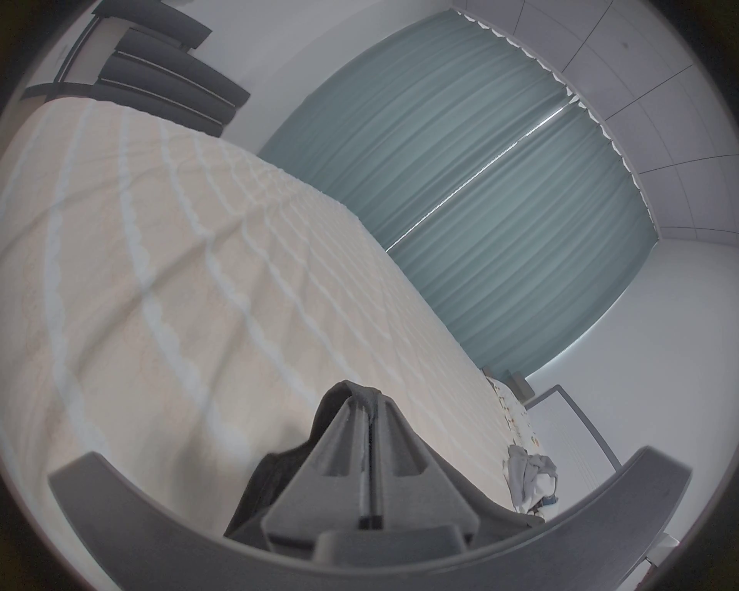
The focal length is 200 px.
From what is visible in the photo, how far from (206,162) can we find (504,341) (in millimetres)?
2073

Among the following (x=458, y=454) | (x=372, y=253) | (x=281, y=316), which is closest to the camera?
(x=281, y=316)

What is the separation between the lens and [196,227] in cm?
17.2

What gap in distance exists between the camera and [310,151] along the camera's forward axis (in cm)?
152.5

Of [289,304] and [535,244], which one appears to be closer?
[289,304]

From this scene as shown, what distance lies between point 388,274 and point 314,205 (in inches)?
15.79

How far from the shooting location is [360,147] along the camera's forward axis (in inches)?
55.70

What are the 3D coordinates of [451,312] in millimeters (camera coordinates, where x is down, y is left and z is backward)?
(141, -689, -1563)

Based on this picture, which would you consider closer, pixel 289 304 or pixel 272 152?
pixel 289 304

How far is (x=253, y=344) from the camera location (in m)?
0.16

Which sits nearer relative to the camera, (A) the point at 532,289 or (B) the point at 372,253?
(B) the point at 372,253

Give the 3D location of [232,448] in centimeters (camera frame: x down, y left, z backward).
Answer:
(9.7, 8.6, -9.2)

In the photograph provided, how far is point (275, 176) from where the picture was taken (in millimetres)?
485

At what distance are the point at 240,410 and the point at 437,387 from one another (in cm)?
43.3

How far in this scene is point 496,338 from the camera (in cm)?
154.1

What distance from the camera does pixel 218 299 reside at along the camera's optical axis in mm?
153

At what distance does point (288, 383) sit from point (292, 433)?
0.04 meters

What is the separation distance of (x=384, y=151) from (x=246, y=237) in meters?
1.59

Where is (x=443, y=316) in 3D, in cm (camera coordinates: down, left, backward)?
(17.0, -62.3, -158.4)

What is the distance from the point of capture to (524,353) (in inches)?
59.60

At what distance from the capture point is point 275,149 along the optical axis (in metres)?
1.64

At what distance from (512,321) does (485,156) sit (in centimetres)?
136.6

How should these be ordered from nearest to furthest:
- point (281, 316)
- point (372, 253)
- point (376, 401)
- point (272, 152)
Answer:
point (376, 401), point (281, 316), point (372, 253), point (272, 152)
